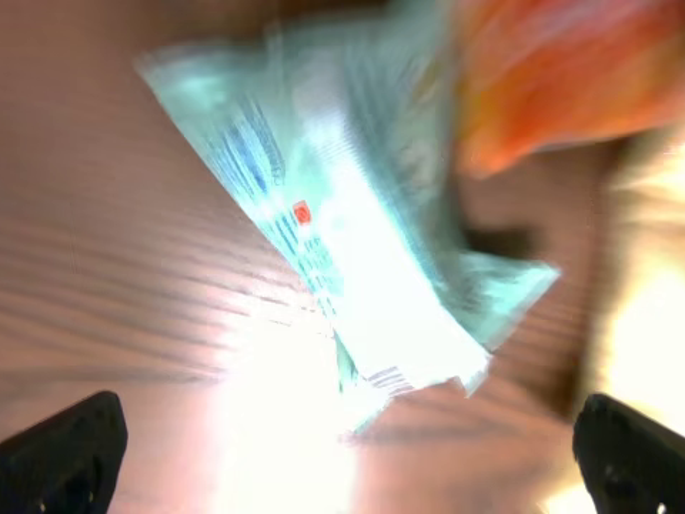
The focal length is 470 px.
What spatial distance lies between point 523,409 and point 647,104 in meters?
0.12

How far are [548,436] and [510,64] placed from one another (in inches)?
5.82

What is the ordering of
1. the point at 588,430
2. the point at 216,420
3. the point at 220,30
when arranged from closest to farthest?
the point at 588,430
the point at 220,30
the point at 216,420

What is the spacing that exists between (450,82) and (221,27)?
69 mm

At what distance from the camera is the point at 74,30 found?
134 mm

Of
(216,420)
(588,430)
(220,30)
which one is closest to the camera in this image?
(588,430)

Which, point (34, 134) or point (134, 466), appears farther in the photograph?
point (134, 466)

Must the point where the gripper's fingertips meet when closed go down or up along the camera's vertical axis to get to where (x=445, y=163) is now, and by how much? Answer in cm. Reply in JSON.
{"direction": "up", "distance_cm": 6.4}

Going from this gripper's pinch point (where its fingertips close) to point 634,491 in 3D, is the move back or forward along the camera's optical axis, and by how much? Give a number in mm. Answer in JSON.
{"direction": "back", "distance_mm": 17}

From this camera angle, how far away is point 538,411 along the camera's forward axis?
0.19 m

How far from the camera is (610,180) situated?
15.3 cm

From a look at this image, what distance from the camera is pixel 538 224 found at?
15.9 cm

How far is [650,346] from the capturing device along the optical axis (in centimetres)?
17.7

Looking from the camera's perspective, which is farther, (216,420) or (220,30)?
(216,420)

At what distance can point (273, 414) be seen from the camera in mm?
186

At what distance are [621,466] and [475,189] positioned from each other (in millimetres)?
95

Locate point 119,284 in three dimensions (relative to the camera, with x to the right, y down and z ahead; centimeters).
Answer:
(-7.9, 1.0, 16.4)

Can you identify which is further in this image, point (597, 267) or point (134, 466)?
point (134, 466)

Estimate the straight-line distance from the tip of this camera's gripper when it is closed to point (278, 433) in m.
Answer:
0.10

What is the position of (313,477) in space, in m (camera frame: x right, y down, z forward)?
(-0.013, 0.095, 0.199)

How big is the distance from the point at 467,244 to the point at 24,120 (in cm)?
14.8

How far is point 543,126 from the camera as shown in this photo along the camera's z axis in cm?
14.3

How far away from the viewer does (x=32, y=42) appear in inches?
5.31

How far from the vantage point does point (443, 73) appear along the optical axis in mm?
139

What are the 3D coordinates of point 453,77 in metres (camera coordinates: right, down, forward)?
(0.033, -0.054, 0.139)

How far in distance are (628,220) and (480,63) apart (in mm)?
76

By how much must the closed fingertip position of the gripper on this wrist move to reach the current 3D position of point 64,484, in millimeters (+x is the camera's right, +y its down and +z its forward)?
(-47, 5, -16)
